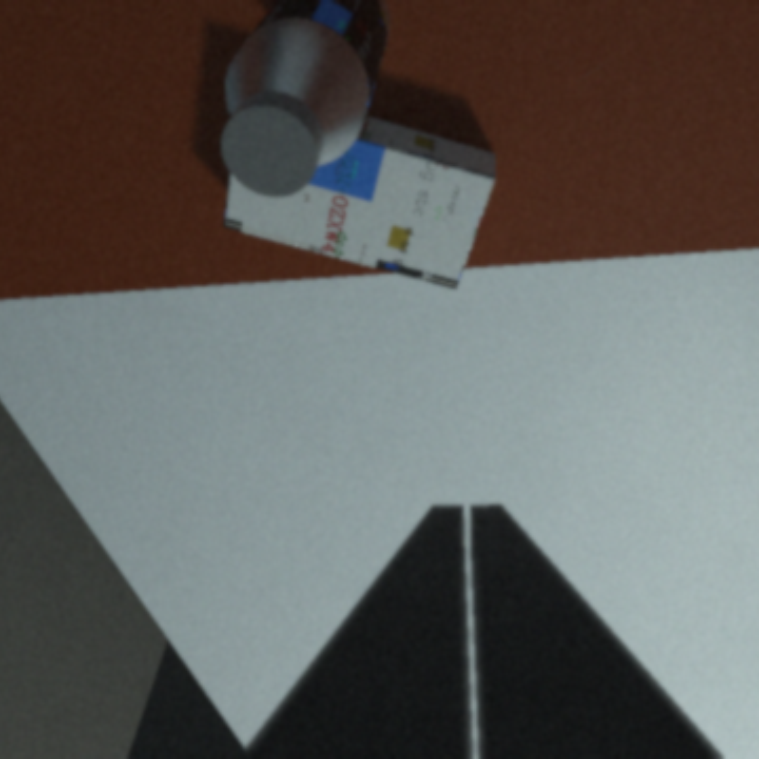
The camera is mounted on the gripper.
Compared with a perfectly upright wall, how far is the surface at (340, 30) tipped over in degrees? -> 0
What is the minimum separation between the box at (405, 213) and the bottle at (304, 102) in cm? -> 1.3
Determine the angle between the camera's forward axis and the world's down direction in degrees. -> 39
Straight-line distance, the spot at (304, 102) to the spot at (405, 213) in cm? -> 13.4
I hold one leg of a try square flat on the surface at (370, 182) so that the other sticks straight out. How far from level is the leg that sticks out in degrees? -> 90
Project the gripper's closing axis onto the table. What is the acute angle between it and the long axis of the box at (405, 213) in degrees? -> 17
